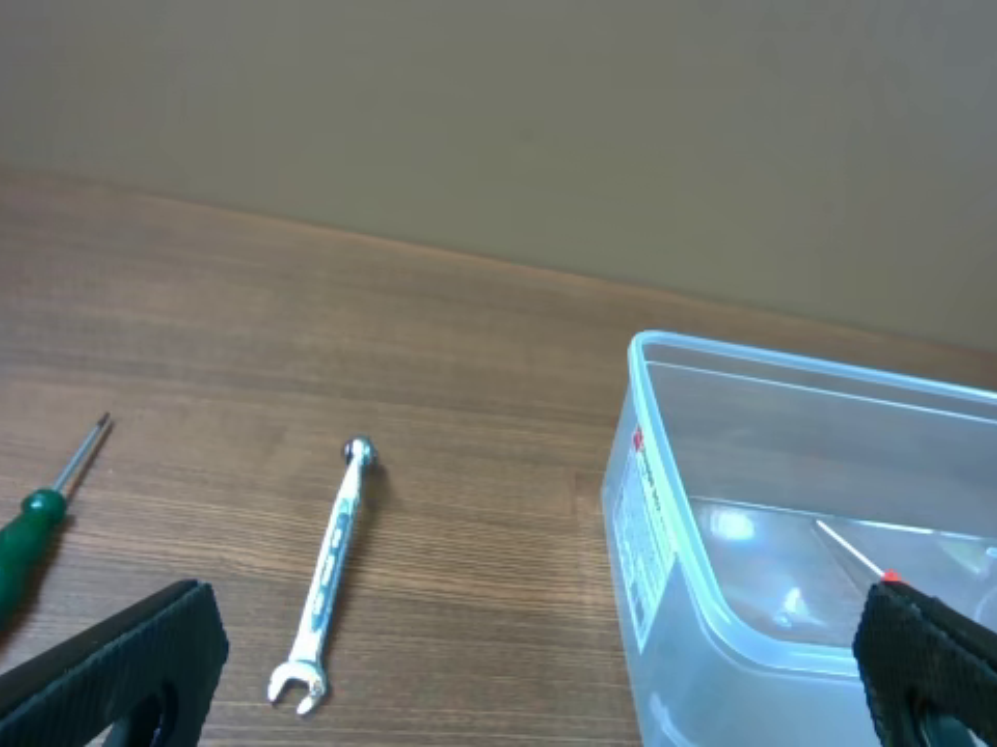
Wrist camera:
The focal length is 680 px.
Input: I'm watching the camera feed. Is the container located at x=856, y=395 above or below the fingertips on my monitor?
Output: above
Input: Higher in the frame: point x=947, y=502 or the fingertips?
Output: point x=947, y=502
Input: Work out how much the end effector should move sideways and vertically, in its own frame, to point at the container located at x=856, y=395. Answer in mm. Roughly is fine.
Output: 164 mm right / 94 mm down
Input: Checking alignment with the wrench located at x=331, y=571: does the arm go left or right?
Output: left
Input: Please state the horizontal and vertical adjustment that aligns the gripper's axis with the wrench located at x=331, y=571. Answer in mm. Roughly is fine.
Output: 90 mm left / 126 mm down
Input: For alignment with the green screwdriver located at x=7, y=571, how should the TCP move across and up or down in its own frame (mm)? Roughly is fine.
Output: 200 mm left / 102 mm down
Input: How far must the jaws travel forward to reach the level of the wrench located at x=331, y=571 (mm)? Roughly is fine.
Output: 146 mm
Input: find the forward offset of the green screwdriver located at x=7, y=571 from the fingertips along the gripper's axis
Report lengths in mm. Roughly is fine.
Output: 119 mm
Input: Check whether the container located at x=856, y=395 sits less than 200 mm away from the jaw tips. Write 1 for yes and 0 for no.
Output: 0
